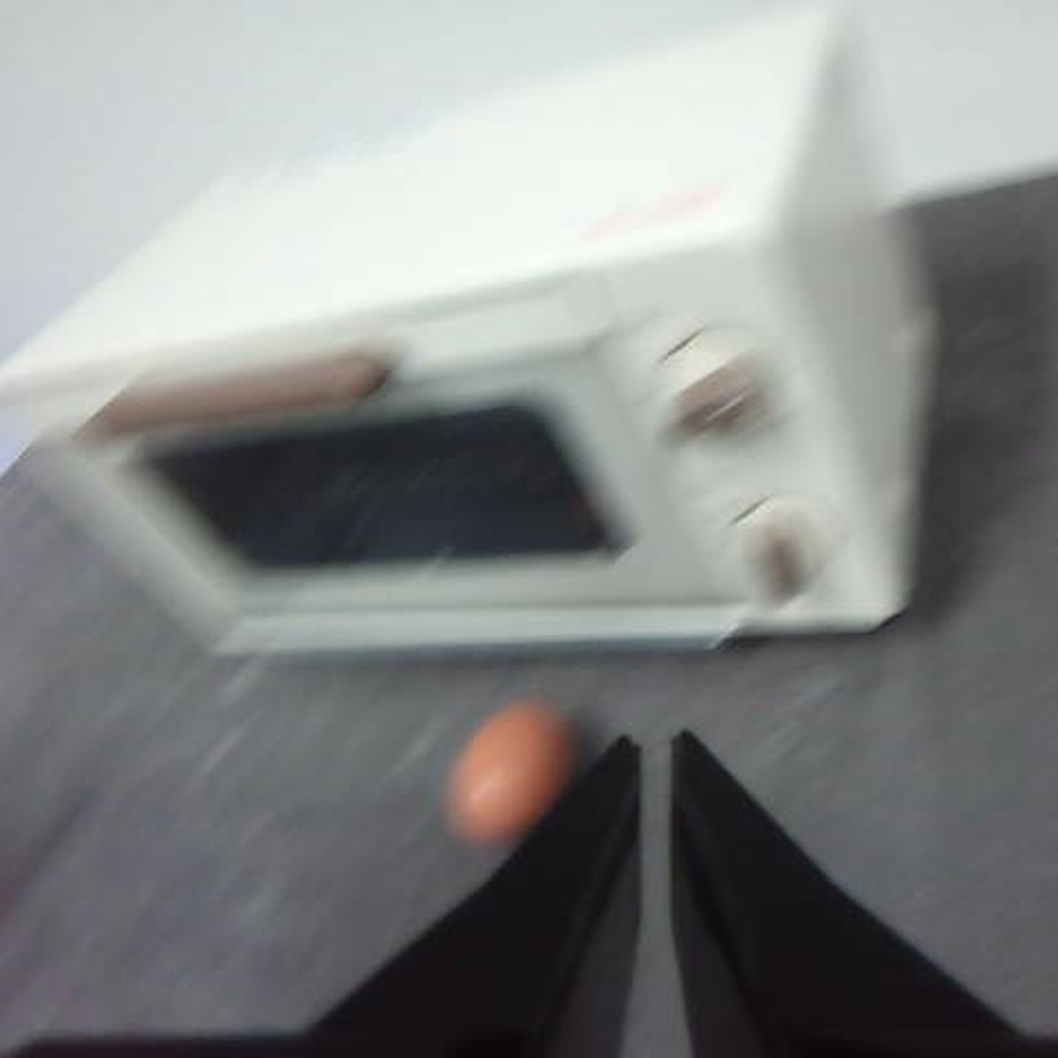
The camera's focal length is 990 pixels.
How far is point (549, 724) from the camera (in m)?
0.411
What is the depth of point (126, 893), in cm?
45.9
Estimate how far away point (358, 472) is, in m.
0.414
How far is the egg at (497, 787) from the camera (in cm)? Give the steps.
True size ≈ 6.8 cm
Edge pixels: (456, 836), (561, 713)
Size in the image = sqrt((561 - 456)^2 + (836 - 713)^2) = 162 px
Depth = focal length * true size / size in the image = 990 * 6.8 / 162 = 41.6 cm
